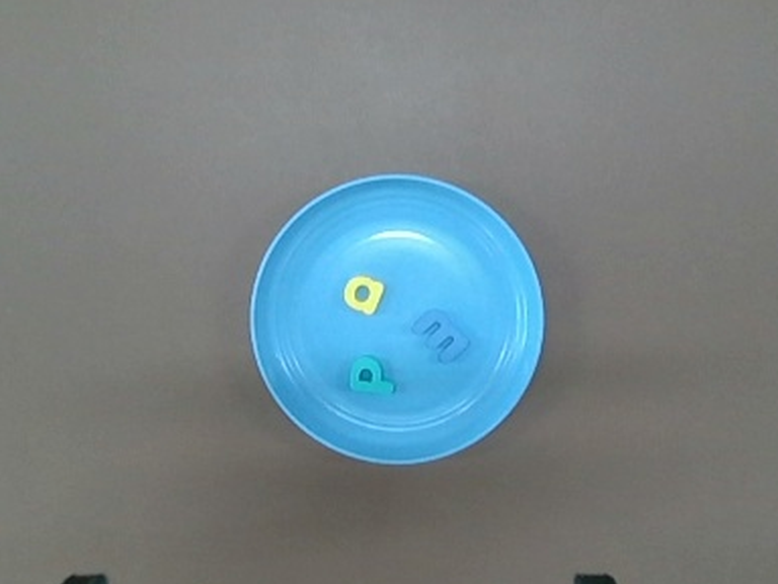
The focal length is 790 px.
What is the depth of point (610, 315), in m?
0.556
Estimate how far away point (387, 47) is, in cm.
53.8
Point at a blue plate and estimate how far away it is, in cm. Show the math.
Pixel: (398, 307)
Edges: (252, 319), (541, 319)
Span in the image = 541 - 252 = 289 px
Physical span ~ 19.7 cm
Distance from the camera = focal length * physical span / span in the image = 790 * 19.7 / 289 = 53.9 cm
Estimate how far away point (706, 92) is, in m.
0.537
